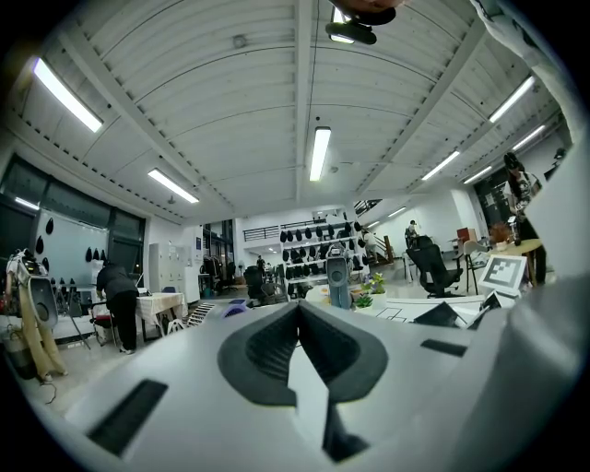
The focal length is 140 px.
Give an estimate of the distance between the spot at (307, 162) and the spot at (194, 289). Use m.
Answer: I get 4.4m.
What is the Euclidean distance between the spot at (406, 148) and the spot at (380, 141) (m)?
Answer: Close to 0.8m.
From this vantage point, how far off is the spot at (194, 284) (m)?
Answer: Roughly 3.4m.
